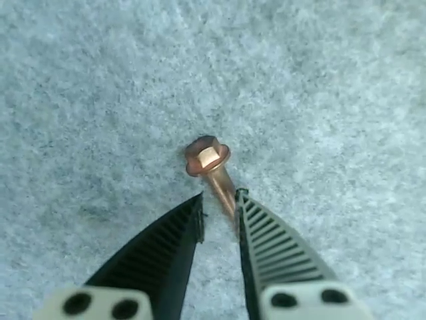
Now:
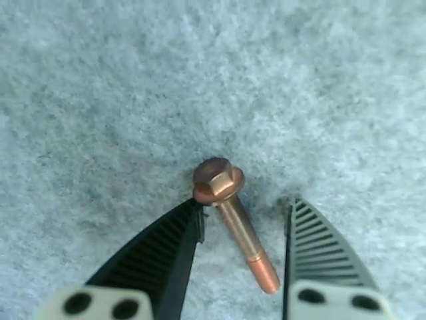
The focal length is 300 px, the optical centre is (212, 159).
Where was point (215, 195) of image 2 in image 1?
moved
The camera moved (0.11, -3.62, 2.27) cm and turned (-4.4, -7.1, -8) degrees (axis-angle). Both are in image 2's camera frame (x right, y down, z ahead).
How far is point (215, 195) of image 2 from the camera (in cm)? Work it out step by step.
Same point in image 1: it moved, so can't triangulate
Estimated depth ≈ 12.2 cm
